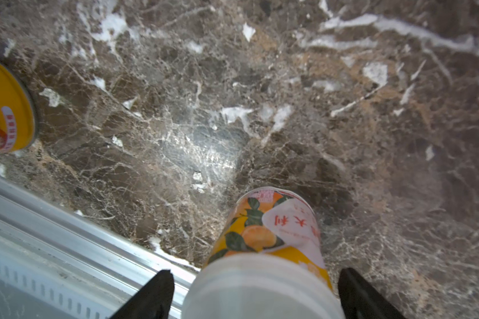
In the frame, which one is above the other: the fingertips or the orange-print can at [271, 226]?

the orange-print can at [271, 226]

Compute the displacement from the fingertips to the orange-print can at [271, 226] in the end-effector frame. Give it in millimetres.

right by 8, then up by 28, then forward by 6

